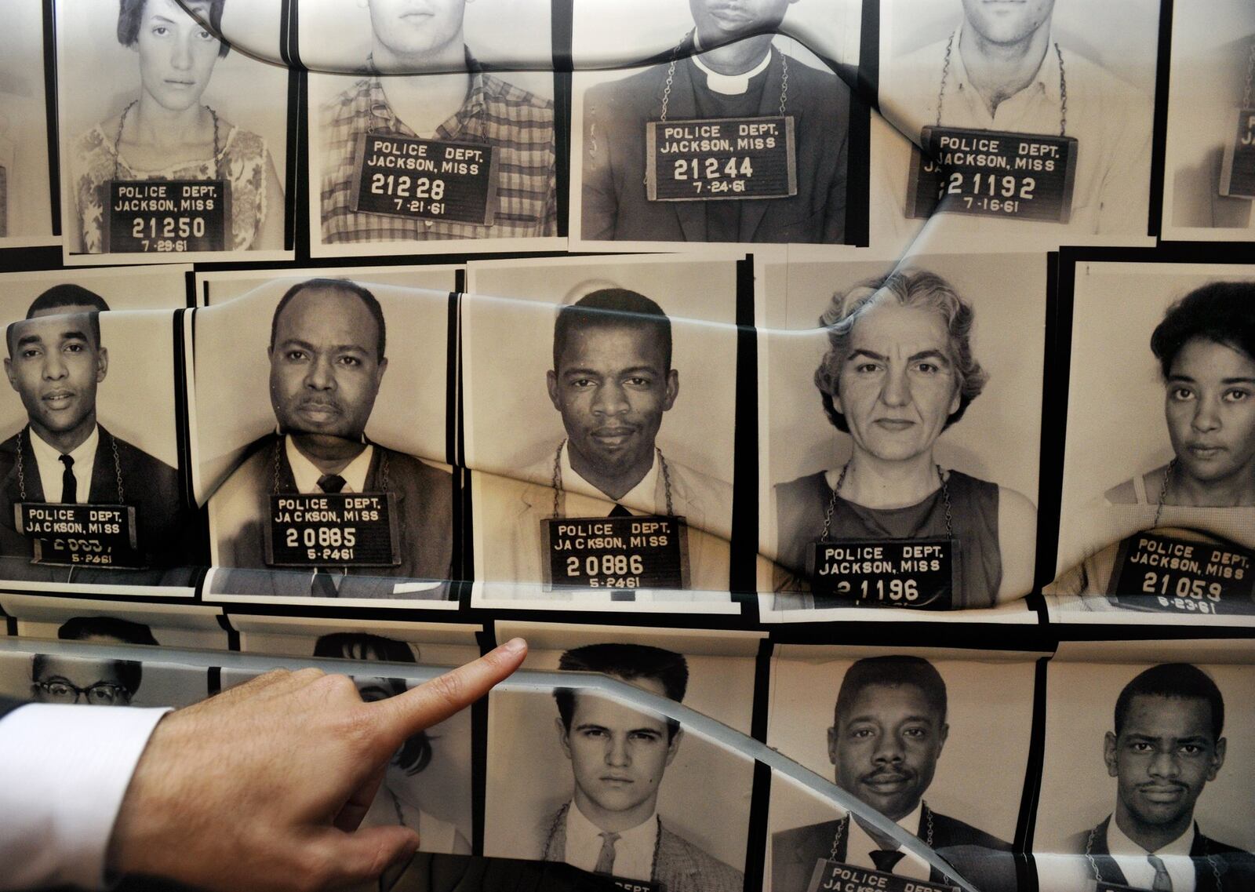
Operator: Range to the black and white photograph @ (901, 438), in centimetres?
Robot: 54.3 cm
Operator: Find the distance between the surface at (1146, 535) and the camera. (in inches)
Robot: 21.3 in
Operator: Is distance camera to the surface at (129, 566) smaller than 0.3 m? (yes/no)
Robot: No
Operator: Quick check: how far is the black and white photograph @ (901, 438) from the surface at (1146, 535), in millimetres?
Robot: 126 mm
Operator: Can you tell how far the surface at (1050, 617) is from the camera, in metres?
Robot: 0.542 m
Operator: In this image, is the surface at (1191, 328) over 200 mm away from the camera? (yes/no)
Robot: Yes
